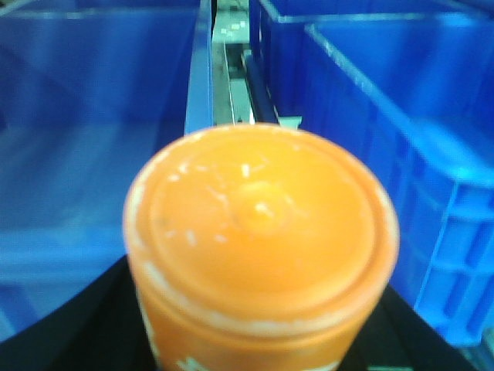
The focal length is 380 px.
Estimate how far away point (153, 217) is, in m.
0.08
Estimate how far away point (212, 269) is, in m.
0.07
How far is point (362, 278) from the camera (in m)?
0.07
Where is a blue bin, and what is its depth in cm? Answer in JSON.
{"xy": [400, 90], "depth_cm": 62.1}
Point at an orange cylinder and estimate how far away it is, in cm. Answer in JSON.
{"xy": [261, 231], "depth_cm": 7.5}
